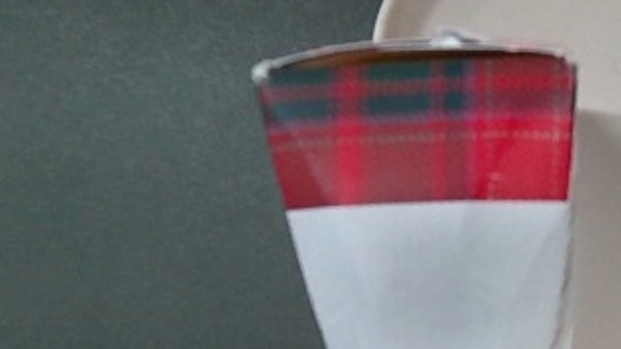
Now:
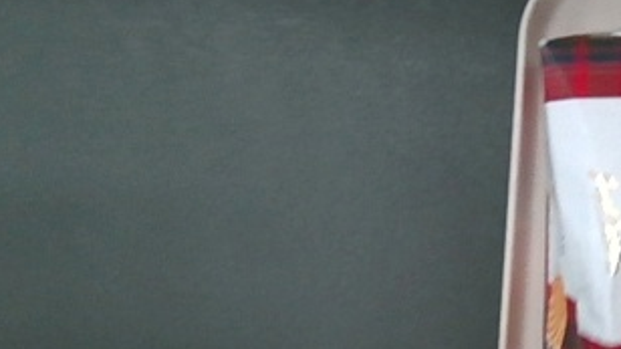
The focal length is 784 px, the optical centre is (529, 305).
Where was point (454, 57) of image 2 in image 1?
hidden
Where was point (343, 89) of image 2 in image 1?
[115, 115]
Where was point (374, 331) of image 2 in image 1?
out of view
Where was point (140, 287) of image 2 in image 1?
out of view
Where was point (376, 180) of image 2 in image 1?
[165, 251]
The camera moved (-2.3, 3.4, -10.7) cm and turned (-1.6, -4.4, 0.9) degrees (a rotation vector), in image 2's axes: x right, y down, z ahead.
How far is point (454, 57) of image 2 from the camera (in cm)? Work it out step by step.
In image 1: hidden, so can't triangulate
Depth ≈ 33.4 cm
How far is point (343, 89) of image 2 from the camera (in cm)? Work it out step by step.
In image 1: (115, 115)
Lens distortion: small
With the camera's turn undone = (115, 115) rotated by (1.6, 4.4, -0.9) degrees = (184, 105)
Disparity in x = 184 − 343 = -159 px
Pixels from centre = 184 − 529 = -345 px
Depth = (focal length × move right − pixels from centre × move ahead) / disparity = (784 × (-2.3) − (-345) × (-10.7)) / (-159) = (-1803.2 − 3691.5) / (-159) = -5494.7 / (-159) = 34.6 cm
